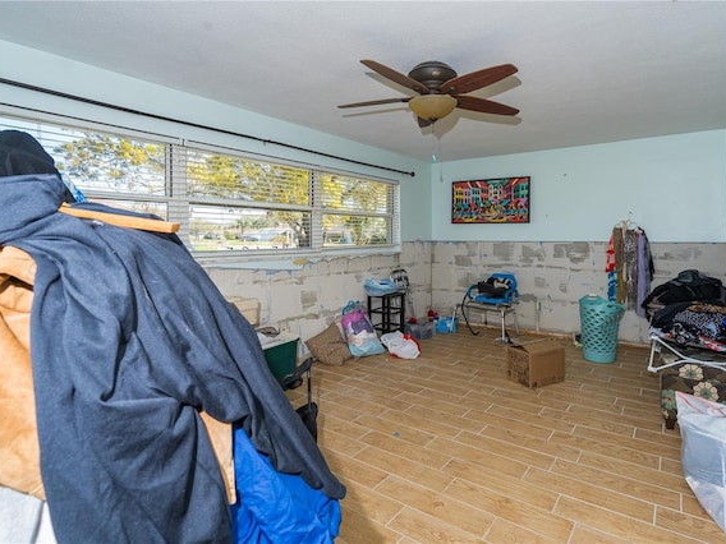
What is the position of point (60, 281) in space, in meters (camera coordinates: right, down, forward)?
(-0.48, 0.02, 0.66)

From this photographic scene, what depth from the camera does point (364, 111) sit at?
3.67 metres

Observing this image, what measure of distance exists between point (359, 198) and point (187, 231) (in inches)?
91.8

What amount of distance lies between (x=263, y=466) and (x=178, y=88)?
326cm

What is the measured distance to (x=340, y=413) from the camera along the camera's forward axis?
3130 mm

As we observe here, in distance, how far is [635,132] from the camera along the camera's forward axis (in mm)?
4242

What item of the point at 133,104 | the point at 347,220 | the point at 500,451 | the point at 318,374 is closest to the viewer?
the point at 500,451

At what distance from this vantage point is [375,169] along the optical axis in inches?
204

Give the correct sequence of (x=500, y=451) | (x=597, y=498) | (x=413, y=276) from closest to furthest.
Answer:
(x=597, y=498) → (x=500, y=451) → (x=413, y=276)

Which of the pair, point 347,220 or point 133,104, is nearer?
point 133,104

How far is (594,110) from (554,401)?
2.58 m

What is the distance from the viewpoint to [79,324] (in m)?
0.64

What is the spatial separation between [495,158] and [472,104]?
325cm

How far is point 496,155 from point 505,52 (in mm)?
3198

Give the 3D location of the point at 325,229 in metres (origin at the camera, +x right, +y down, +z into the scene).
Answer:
(-0.42, -0.49, 4.68)

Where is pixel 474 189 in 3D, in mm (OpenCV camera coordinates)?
(1608, -1181, 5761)

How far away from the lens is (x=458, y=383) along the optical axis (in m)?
3.69

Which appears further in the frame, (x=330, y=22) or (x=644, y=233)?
(x=644, y=233)

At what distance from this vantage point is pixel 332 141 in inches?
181

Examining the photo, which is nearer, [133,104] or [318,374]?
[133,104]

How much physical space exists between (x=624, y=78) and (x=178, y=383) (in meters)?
3.44

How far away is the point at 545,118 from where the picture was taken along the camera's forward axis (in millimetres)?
3777

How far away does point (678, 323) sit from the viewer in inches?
106
